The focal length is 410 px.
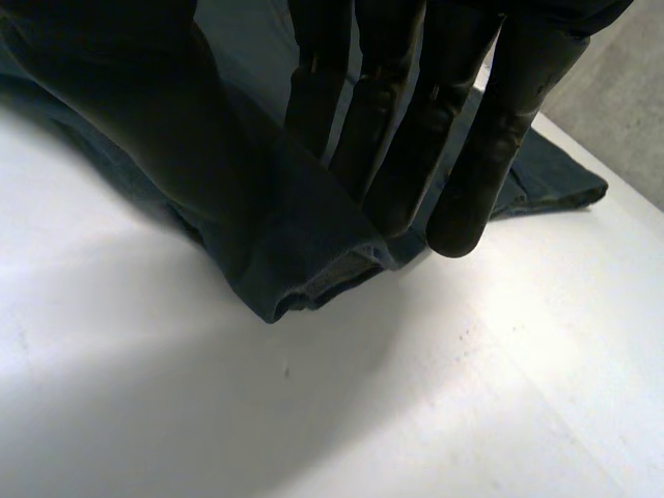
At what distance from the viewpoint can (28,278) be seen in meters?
0.126

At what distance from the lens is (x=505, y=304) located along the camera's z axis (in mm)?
205

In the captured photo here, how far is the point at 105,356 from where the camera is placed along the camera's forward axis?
118 millimetres

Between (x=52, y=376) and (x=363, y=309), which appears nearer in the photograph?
(x=52, y=376)

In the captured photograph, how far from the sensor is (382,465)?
127 millimetres

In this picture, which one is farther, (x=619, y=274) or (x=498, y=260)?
(x=619, y=274)

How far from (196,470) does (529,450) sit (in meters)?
0.120

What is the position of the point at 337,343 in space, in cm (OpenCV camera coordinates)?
(0.3, 3.6, 14.9)

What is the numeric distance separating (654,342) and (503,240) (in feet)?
0.341

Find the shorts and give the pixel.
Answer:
[302,250]

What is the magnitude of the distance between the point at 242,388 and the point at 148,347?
3.1 centimetres

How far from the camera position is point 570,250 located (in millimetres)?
281

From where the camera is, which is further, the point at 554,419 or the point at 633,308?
the point at 633,308

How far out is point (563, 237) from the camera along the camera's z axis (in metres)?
0.294

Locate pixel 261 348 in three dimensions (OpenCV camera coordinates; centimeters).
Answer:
(-2.2, 3.4, 13.7)

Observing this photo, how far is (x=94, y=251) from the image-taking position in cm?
13.7

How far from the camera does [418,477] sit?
0.424ft

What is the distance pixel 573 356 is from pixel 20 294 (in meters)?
0.229
